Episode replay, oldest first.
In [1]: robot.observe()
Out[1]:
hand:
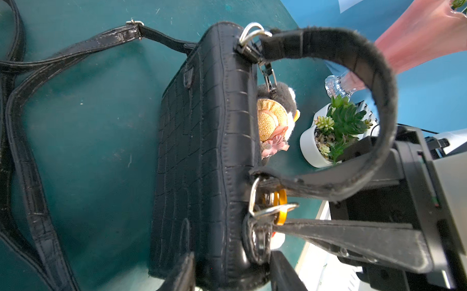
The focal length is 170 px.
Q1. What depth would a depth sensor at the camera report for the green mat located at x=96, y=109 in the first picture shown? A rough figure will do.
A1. Estimated at 0.19 meters.

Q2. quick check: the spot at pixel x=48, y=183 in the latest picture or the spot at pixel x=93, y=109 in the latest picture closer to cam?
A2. It's the spot at pixel x=48, y=183 in the latest picture.

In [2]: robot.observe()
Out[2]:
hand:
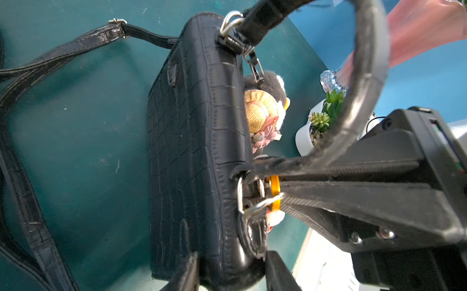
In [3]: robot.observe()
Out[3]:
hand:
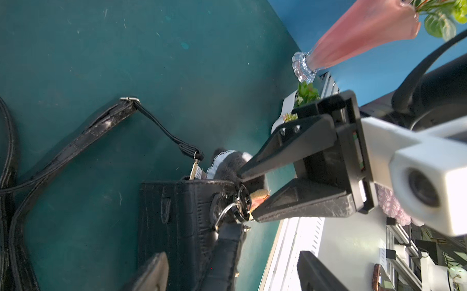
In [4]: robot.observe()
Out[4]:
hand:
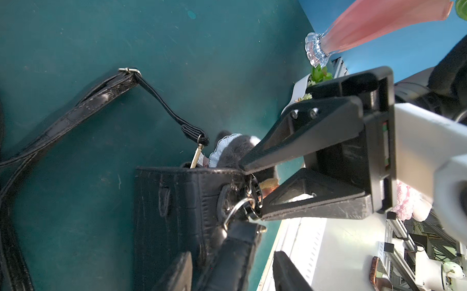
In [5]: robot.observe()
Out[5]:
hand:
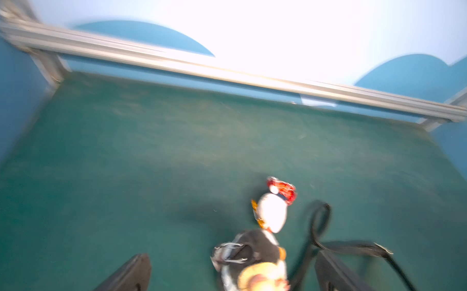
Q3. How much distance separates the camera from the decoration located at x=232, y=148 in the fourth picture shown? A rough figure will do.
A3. It's roughly 0.19 meters from the lens.

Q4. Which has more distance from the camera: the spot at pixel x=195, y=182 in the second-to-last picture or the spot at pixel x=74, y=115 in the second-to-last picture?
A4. The spot at pixel x=74, y=115 in the second-to-last picture is deeper.

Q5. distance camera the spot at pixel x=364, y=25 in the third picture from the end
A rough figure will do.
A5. 0.35 meters or so.

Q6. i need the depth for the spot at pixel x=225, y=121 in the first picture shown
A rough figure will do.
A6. The depth is 0.11 meters.

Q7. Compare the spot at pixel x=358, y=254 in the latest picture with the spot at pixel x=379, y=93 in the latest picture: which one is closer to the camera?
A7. Going with the spot at pixel x=358, y=254 in the latest picture.

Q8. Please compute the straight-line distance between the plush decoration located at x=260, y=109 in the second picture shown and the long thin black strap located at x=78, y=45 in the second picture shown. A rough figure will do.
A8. Estimated: 0.21 meters.

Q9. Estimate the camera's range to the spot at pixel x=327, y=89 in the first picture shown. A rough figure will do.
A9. About 0.45 meters from the camera.

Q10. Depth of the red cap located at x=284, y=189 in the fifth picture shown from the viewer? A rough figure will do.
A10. Somewhere near 0.29 meters.

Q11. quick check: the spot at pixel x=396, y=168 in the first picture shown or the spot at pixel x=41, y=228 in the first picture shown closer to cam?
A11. The spot at pixel x=396, y=168 in the first picture shown is closer to the camera.

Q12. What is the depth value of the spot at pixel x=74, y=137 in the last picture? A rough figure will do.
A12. Roughly 0.30 meters.

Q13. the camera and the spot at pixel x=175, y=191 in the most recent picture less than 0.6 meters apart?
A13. Yep

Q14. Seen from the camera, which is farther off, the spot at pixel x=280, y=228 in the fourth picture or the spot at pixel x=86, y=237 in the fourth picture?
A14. I'd go with the spot at pixel x=280, y=228 in the fourth picture.

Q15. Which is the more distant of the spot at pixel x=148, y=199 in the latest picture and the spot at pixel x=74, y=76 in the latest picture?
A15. The spot at pixel x=74, y=76 in the latest picture.

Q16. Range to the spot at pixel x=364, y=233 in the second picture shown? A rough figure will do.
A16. Roughly 0.09 meters from the viewpoint.

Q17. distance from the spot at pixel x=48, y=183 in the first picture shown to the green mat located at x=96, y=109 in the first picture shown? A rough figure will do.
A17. 0.08 meters

